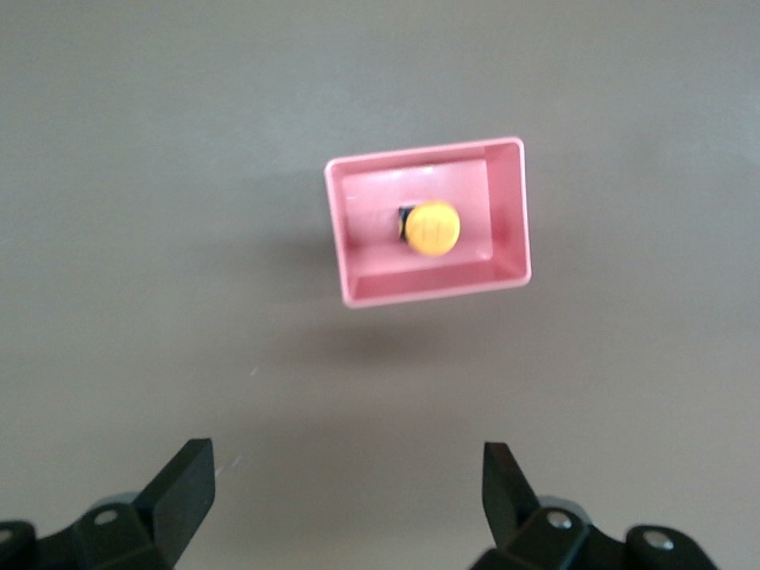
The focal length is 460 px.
Q: Looking at this frame, how far are the fingertips from the pink bin seen at (x=479, y=177)?
A: Around 0.302 metres.
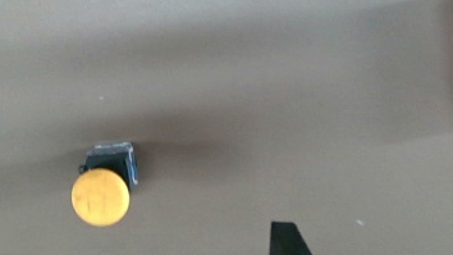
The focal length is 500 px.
Q: Looking at this frame, how far are the fingertips from the yellow cap seen at (x=100, y=196)?
A: Around 0.174 metres.
